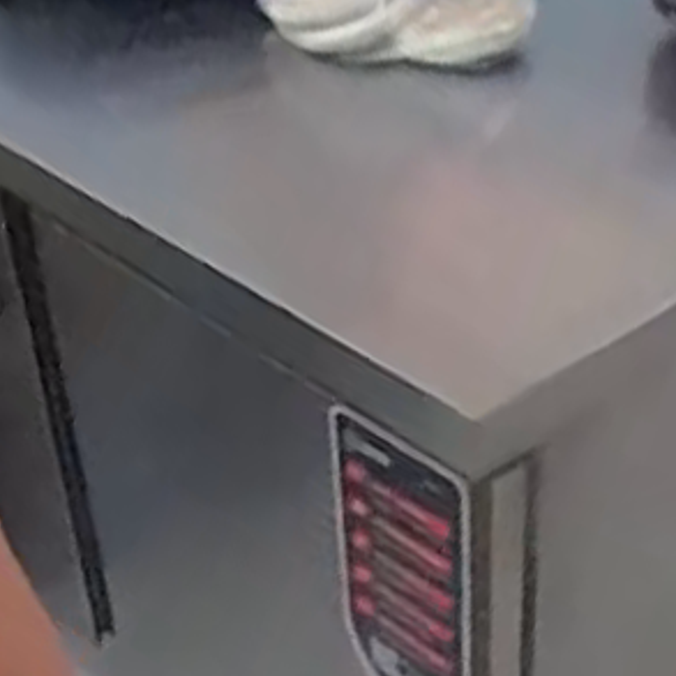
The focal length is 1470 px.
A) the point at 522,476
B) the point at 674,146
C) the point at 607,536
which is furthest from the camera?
the point at 607,536

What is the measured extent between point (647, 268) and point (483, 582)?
26.5cm

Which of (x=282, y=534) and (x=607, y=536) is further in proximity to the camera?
(x=607, y=536)

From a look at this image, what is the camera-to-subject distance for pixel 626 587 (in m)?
1.668

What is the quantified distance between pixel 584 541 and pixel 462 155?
1.782ft

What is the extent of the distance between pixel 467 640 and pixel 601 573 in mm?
708

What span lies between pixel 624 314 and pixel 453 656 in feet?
0.920

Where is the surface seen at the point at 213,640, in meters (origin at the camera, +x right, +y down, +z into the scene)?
(-0.105, 0.253, 1.212)

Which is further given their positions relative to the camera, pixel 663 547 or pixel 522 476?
pixel 663 547

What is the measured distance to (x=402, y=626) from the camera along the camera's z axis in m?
1.046

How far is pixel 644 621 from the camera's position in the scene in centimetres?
164.9

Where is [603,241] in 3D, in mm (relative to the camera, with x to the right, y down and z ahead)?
(204, -74, 1136)

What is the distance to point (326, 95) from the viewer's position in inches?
54.42

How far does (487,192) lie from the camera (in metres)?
1.263

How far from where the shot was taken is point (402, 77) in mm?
1320

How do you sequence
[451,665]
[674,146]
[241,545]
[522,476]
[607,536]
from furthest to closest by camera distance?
[607,536]
[674,146]
[241,545]
[451,665]
[522,476]

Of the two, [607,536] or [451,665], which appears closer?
[451,665]

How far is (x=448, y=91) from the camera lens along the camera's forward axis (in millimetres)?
1280

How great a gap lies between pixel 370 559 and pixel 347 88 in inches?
19.73

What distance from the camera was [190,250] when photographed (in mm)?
1045

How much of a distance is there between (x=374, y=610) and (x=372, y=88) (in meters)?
0.513

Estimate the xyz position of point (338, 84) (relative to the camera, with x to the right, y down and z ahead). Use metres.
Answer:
(0.000, -0.231, 1.375)

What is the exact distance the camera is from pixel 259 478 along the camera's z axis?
1099 mm
